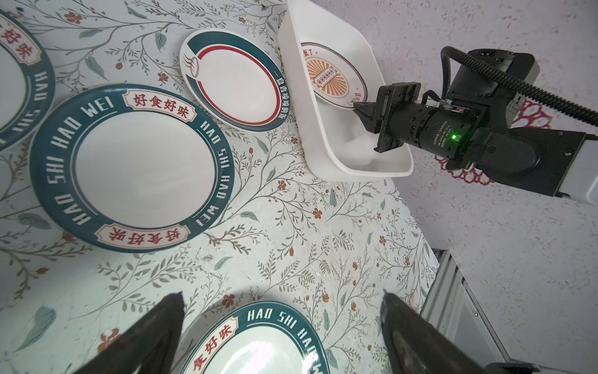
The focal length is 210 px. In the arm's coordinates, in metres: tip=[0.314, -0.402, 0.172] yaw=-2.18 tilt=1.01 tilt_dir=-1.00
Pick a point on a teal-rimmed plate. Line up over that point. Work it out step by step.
Teal-rimmed plate: at (131, 170)
Going straight down, the gripper lands at: (205, 294)
Error right in the picture ~ -0.095 m
Error up in the picture ~ 0.113 m
Picture right, in the arm's axes = (cos(yaw), sin(yaw)) = (cos(-2.18), sin(-2.18)) = (-0.572, -0.820)
Picture up, in the arm's axes = (-sin(yaw), cos(yaw)) = (0.820, -0.572)
Move = error right * picture right + error up * picture up = -0.095 * (-0.572, -0.820) + 0.113 * (0.820, -0.572) = (0.147, 0.013) m
Goal = tip + move = (0.314, -0.402) + (0.147, 0.013) = (0.461, -0.389) m
Length of the move = sqrt(0.147**2 + 0.013**2) = 0.148 m
Lined up before the move (within 0.02 m)? 0.148 >= 0.02, so no
